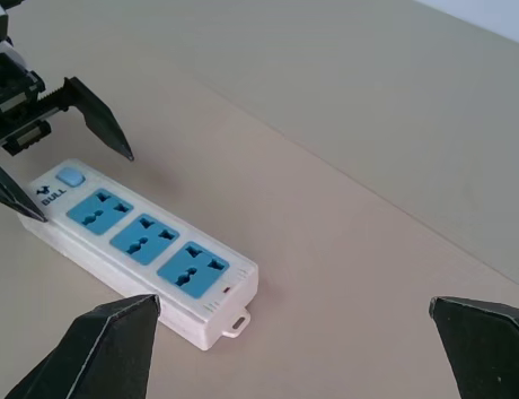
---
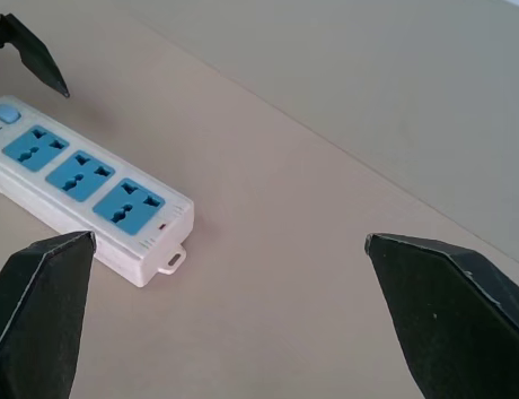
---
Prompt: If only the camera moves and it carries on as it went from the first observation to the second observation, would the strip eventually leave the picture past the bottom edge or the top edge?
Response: the top edge

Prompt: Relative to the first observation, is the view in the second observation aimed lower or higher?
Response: lower

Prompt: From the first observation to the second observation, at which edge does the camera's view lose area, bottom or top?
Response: top

